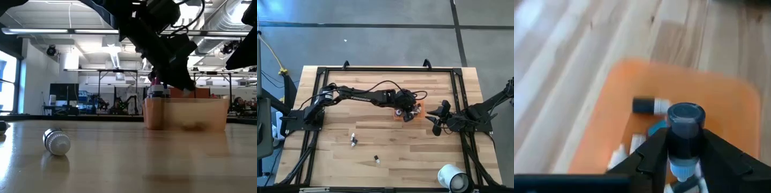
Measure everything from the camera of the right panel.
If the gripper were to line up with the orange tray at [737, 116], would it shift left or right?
right
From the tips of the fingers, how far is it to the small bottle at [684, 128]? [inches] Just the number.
1.0
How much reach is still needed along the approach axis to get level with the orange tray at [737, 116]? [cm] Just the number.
10.3
